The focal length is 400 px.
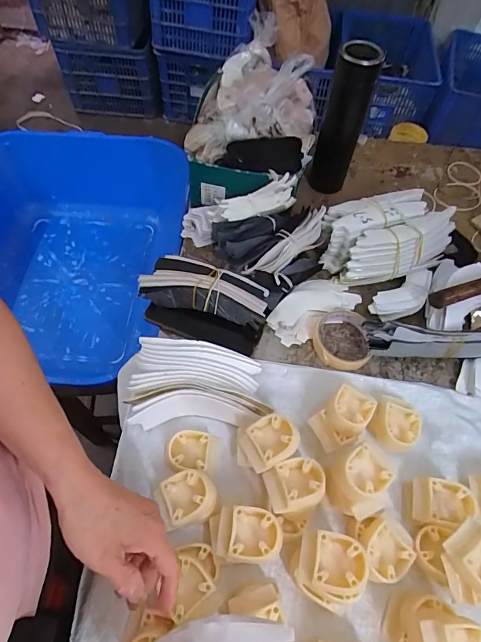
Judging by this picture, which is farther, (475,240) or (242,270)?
(475,240)

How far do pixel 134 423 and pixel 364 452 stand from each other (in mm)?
262

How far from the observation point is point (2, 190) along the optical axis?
3.119ft

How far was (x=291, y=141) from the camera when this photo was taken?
586mm

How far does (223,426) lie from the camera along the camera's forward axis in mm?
495

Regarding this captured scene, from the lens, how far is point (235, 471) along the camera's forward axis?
1.556ft

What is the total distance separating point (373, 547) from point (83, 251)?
827mm

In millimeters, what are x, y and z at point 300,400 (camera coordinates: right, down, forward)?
(78, 104, 521)

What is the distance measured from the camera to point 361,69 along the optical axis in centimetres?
56.9

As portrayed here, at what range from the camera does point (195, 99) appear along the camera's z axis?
1760 millimetres

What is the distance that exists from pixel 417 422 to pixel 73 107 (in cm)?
205.9

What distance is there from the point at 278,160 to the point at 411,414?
39.8 centimetres

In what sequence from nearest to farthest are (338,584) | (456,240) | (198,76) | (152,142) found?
(338,584) → (456,240) → (152,142) → (198,76)

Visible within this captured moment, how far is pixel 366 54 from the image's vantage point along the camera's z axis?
0.561 metres

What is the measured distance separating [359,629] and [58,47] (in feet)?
6.863

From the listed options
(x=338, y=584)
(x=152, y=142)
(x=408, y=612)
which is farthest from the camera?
(x=152, y=142)

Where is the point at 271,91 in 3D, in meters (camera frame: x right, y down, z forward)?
(0.052, -0.383, 0.667)

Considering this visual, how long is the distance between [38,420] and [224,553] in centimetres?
22.0

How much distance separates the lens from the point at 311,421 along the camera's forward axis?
19.00 inches

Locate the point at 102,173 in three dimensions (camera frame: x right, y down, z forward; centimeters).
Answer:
(-32.8, -35.1, 95.0)

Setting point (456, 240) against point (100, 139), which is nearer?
point (456, 240)

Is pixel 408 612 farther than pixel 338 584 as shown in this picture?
Yes

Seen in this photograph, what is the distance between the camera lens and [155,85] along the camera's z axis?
1750mm
